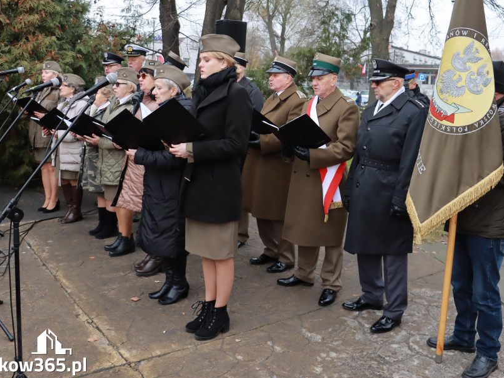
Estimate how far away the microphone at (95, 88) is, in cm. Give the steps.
Opposite edges: (70, 104), (117, 74)
True span across the view ≈ 36.6 cm
Span in pixels = √((117 - 70)² + (104 - 74)²) = 56 px
Focal length ≈ 510 px
Depth = focal length · true span / span in pixels = 510 · 36.6 / 56 = 333.3 cm
